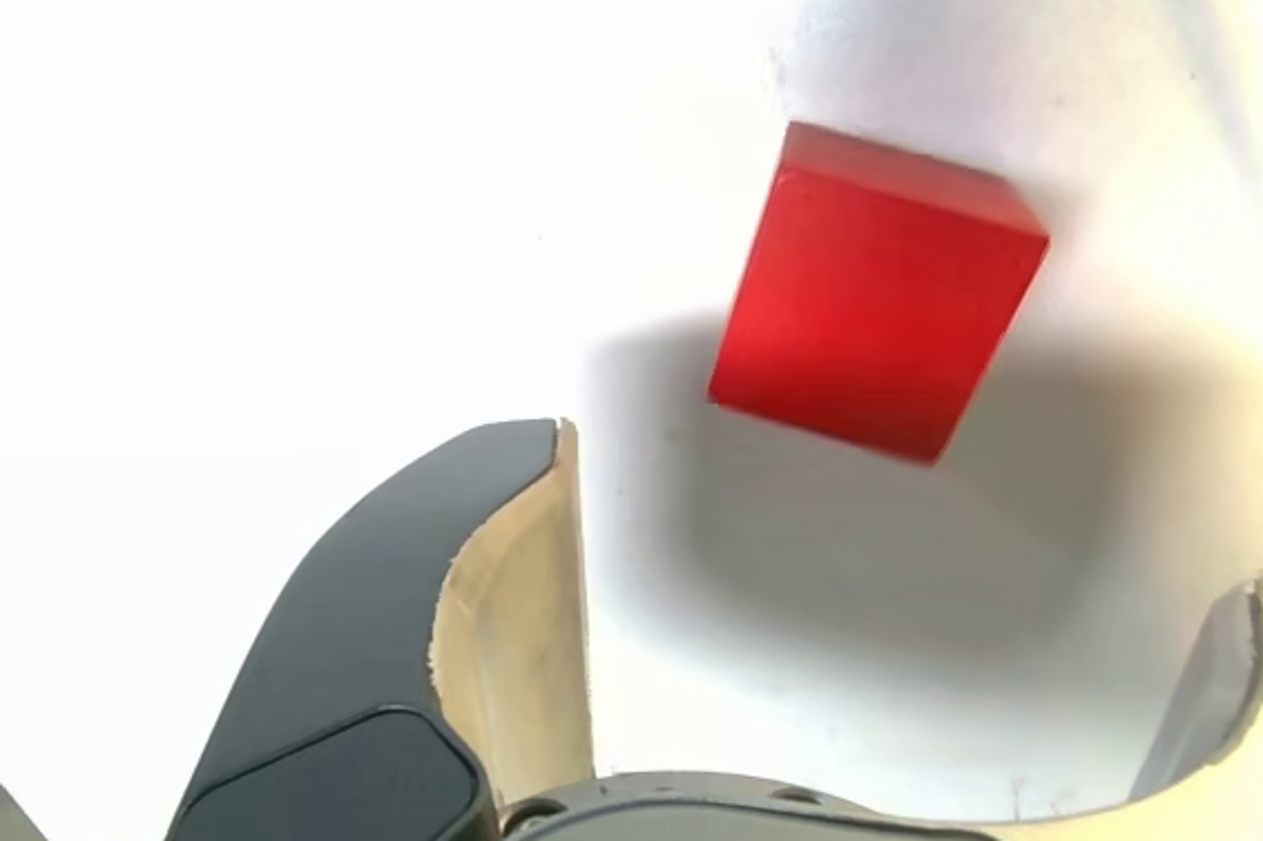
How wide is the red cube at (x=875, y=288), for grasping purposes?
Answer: Around 4.0 centimeters.
